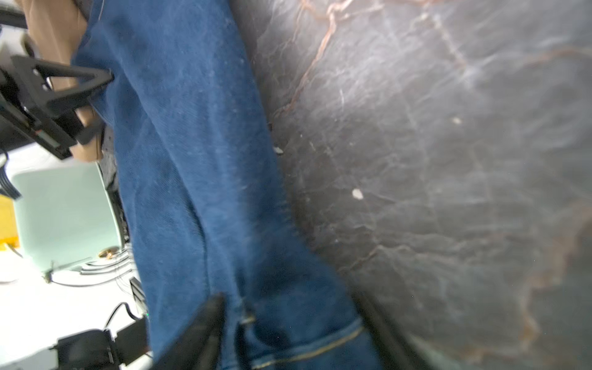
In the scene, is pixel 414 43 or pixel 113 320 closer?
pixel 414 43

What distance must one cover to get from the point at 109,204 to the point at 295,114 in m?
0.63

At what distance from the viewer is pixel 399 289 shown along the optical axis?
0.08m

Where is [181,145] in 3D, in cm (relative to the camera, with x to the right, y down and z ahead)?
(-6.4, -2.2, 12.2)

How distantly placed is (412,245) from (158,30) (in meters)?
0.19

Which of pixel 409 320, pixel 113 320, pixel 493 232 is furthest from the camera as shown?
pixel 113 320

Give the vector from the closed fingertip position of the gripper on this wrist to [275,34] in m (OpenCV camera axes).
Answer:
(-0.008, -0.118, 0.004)

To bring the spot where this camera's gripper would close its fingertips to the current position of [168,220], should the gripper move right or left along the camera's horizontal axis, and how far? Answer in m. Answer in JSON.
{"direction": "left", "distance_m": 0.092}

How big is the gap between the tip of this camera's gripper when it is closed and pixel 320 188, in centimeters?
5.1

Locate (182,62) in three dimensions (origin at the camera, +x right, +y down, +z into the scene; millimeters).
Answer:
(-64, -67, 121)

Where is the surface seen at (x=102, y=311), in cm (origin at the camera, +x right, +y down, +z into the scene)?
(-57.3, 35.9, 62.8)

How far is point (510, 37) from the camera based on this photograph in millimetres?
52

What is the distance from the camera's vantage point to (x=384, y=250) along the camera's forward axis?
0.08m

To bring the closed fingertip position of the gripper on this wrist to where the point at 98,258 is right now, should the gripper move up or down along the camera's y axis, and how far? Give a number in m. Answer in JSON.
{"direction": "down", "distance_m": 0.115}

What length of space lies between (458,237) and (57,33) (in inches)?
19.49

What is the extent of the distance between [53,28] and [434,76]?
472mm

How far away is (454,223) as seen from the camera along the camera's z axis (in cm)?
6.6

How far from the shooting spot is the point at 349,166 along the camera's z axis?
0.09 meters

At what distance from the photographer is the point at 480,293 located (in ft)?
0.21

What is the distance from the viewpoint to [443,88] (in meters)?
0.06

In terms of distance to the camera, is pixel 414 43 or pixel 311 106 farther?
pixel 311 106

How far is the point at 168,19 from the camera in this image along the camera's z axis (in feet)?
0.42

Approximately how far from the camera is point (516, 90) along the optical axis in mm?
53

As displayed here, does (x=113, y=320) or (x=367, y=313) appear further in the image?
(x=113, y=320)

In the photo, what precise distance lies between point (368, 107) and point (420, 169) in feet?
0.09

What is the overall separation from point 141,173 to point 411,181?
198mm

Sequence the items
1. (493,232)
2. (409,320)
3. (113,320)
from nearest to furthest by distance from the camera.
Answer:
1. (493,232)
2. (409,320)
3. (113,320)
